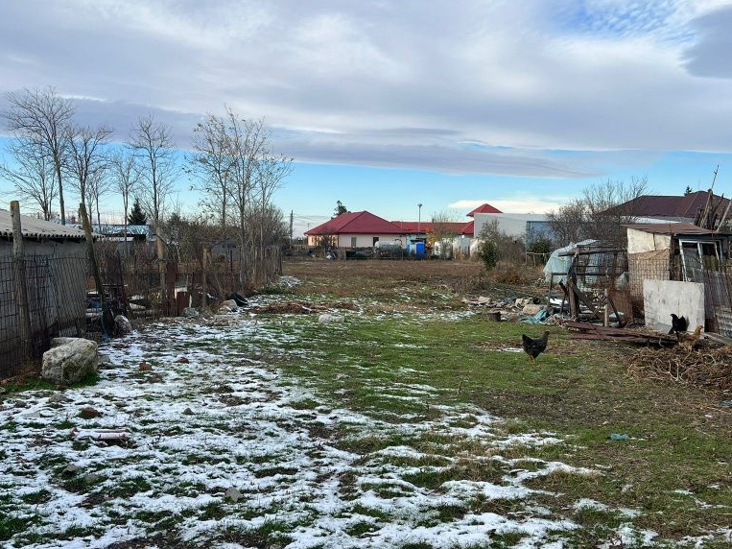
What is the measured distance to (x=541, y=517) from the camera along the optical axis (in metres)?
4.66

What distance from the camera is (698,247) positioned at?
673 inches

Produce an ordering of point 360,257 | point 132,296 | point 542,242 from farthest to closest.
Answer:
point 360,257, point 542,242, point 132,296

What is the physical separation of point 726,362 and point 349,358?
6.18 meters

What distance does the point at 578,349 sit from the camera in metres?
12.8

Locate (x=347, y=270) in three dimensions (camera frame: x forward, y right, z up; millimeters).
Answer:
(43087, -1305, 267)

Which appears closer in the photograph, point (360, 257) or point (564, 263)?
point (564, 263)

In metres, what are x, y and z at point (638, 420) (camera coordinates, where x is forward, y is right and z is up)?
(7.41, 3.28, -1.77)

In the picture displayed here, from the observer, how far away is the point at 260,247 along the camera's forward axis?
29168mm

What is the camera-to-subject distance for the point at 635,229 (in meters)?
19.0

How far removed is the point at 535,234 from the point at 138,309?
46.8 metres

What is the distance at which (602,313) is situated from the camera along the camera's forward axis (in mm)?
16062

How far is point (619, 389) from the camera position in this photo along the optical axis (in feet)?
30.0

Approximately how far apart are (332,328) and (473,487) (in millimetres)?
10049

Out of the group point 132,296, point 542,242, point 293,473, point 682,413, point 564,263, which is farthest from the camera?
point 542,242

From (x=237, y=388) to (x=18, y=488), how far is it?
3.82 m

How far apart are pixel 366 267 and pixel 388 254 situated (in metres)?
16.4

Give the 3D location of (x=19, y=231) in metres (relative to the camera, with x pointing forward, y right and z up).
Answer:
(9.38, -5.40, 0.66)

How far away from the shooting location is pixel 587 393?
8912 millimetres

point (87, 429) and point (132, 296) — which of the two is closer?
point (87, 429)

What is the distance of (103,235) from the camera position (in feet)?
78.6

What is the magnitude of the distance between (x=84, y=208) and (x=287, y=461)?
342 inches

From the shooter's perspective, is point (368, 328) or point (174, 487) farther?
point (368, 328)
